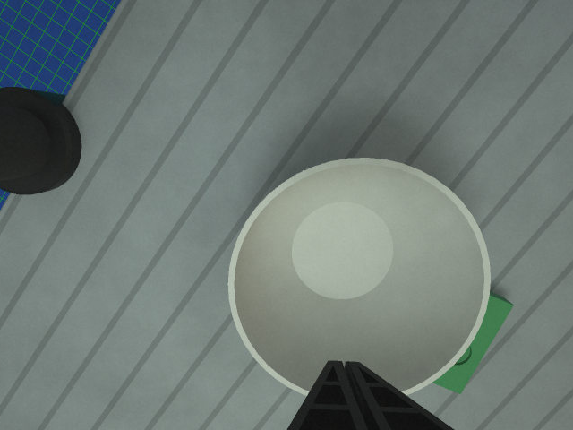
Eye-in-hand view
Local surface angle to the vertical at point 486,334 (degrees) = 90
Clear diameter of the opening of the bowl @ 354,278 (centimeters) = 16.9
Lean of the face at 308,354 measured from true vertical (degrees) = 20
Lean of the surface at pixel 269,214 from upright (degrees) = 22
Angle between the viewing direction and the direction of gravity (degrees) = 11
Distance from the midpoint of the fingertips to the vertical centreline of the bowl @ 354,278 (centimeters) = 3.5
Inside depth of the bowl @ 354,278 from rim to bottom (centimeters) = 8.9
